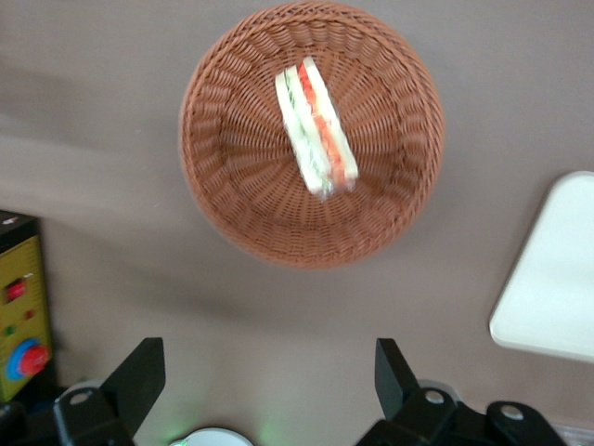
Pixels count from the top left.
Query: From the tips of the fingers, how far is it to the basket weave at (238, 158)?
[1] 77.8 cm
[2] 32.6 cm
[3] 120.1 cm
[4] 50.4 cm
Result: [2] 32.6 cm
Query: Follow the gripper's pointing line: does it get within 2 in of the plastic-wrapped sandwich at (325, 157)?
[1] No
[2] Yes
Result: [1] No
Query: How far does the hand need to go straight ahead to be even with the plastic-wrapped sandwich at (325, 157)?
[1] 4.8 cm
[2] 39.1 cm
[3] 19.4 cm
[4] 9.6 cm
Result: [3] 19.4 cm
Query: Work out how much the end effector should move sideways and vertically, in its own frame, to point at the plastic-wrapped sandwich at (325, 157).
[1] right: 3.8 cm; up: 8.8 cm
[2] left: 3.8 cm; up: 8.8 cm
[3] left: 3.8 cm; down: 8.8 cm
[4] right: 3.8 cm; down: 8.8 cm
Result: [1] right: 3.8 cm; up: 8.8 cm
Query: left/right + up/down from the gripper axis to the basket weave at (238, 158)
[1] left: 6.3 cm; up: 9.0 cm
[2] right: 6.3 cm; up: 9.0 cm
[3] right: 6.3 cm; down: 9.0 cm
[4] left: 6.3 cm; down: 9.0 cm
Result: [1] left: 6.3 cm; up: 9.0 cm
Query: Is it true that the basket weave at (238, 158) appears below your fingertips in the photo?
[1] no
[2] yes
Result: [1] no
